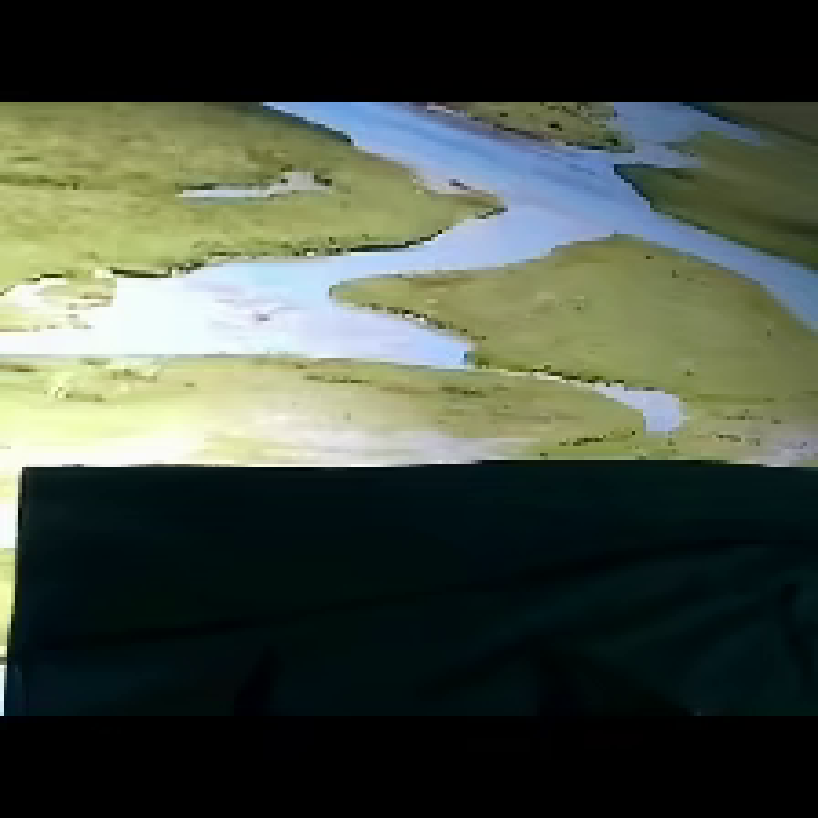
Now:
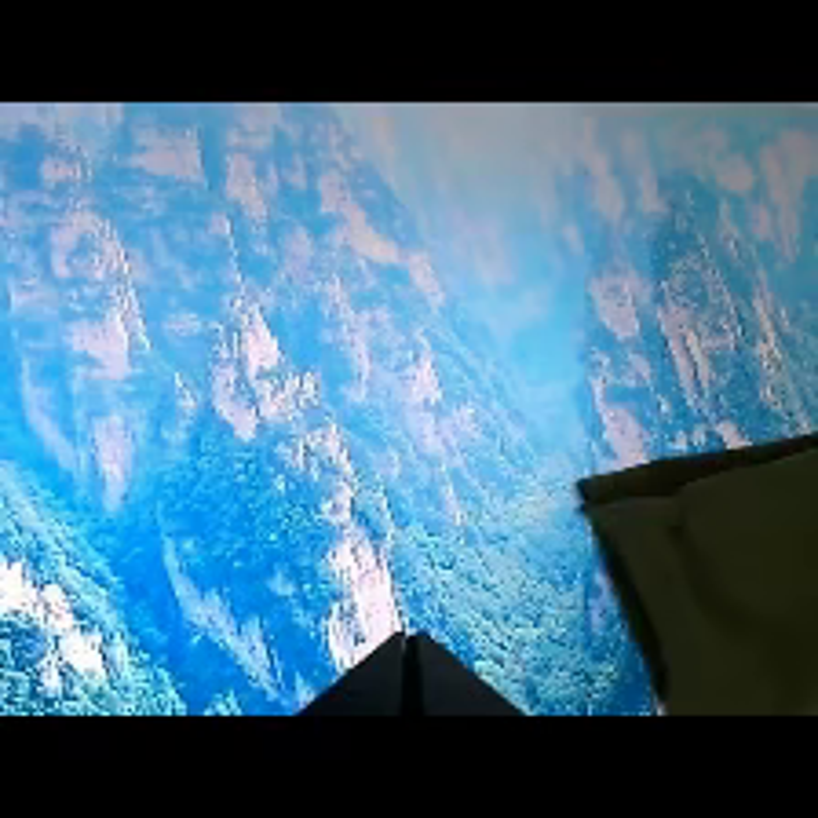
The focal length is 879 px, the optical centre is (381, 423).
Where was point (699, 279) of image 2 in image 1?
out of view
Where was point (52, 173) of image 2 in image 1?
out of view
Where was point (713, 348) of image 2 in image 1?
out of view
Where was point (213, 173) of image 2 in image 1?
out of view
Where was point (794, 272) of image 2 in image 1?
out of view
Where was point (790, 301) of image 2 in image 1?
out of view
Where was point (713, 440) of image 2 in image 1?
out of view
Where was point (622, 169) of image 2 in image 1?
out of view
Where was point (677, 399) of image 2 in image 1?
out of view
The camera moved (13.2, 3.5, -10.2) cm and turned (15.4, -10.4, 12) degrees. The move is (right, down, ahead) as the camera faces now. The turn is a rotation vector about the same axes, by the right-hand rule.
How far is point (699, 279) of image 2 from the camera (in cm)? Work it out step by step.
Same point in image 1: out of view, so can't triangulate
Depth ~ 48.7 cm
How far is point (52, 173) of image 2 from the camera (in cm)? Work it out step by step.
Same point in image 1: out of view, so can't triangulate
Depth ~ 39.7 cm
